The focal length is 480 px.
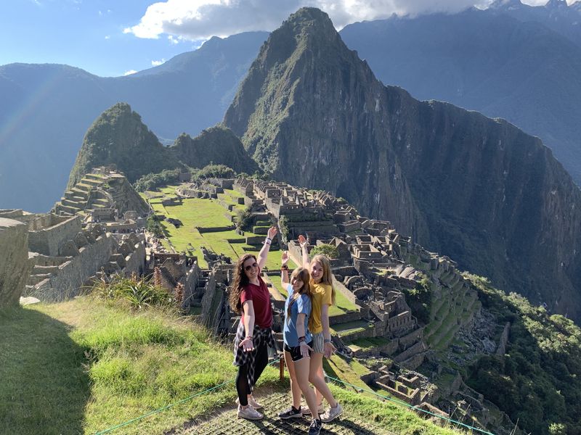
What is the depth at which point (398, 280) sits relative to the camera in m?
30.4

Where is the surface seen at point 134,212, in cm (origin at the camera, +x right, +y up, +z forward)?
(-1242, 38, 3828)

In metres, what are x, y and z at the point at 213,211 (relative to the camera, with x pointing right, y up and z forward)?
(-7.51, 0.60, 46.66)

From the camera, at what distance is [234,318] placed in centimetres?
1656

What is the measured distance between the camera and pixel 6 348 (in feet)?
20.3

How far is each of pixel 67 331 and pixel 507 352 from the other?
1280 inches

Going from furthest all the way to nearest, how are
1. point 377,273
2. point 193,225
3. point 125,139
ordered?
point 125,139 → point 193,225 → point 377,273

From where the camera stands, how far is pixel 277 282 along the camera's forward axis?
27359 millimetres

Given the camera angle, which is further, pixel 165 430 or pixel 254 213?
pixel 254 213

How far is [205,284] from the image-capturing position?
1911 centimetres

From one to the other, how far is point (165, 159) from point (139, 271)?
62530mm

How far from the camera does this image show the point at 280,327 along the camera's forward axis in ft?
61.0

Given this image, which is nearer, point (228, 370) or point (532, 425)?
point (228, 370)

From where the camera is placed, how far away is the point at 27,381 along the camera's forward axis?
18.3 ft

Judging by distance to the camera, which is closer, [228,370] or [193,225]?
[228,370]

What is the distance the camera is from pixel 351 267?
1191 inches

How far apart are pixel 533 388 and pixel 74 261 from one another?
83.3ft

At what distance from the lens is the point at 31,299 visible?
9570 millimetres

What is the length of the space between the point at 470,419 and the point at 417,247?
31.6 m

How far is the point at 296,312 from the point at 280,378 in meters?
1.55

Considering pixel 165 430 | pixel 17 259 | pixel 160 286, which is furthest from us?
pixel 160 286

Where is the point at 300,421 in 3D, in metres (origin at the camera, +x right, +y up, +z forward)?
(0.11, -2.33, 5.48)

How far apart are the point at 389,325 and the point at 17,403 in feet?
72.6
